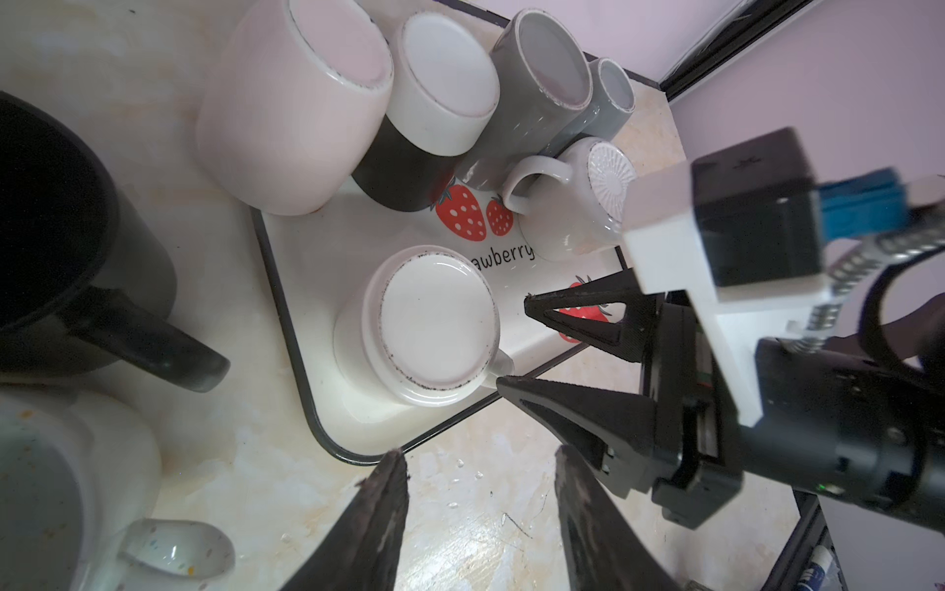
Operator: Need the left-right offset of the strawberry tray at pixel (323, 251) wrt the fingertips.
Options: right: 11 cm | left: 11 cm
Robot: left: 11 cm
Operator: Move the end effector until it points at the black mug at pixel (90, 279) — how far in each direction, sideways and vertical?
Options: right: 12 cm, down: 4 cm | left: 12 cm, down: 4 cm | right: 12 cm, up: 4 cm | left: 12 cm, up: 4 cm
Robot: left: 12 cm, up: 4 cm
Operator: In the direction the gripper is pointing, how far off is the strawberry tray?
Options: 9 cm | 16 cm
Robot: 16 cm
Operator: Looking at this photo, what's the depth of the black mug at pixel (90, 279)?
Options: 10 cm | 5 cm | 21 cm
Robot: 10 cm
